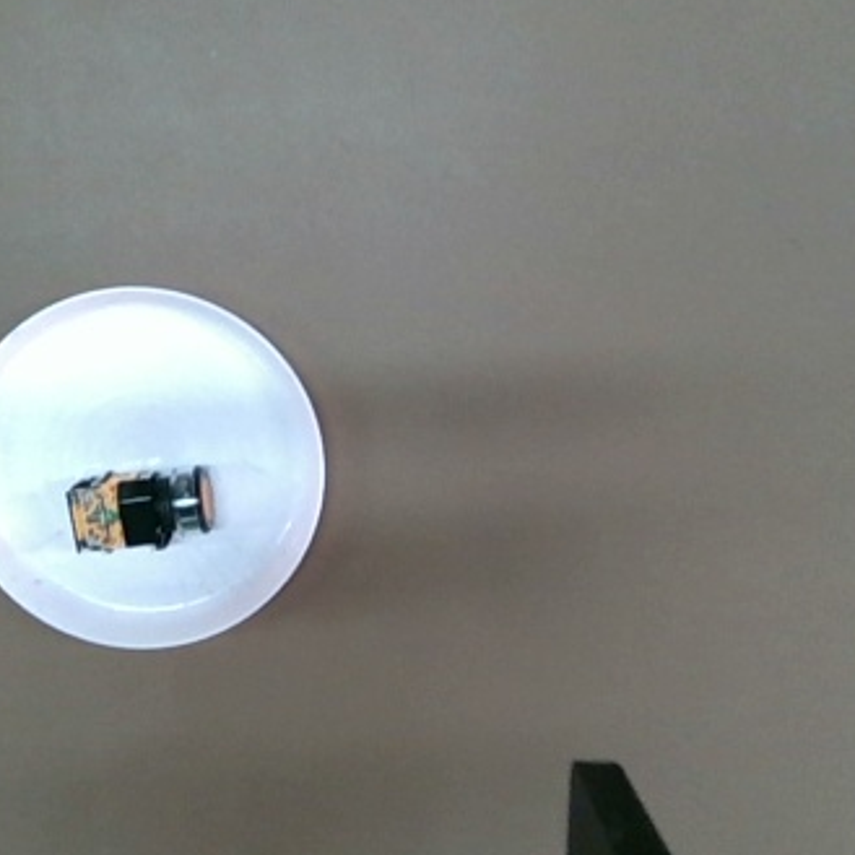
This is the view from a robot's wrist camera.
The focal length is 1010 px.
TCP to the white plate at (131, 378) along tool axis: 13.9 in
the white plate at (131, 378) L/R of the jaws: left
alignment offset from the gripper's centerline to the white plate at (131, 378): left by 3.8 in, up by 1.6 in
